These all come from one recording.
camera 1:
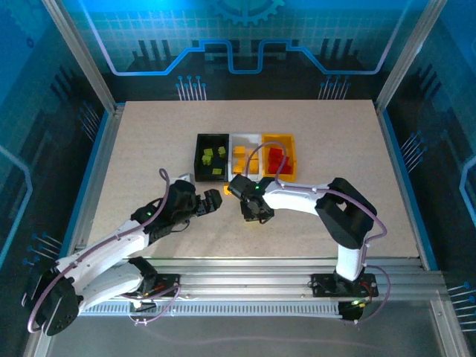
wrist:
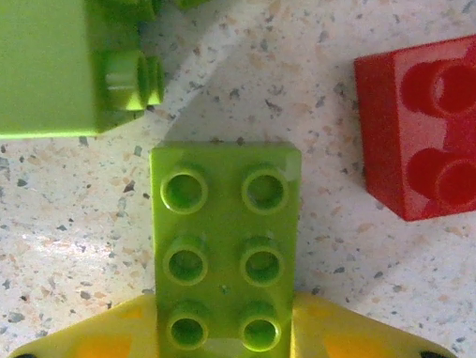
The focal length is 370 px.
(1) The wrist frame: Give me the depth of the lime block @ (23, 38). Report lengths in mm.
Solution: 49
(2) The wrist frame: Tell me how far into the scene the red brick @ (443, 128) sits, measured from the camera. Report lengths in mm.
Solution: 65
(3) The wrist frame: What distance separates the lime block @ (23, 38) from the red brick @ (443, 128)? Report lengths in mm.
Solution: 68
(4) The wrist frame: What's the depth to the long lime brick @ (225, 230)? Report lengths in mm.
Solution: 78
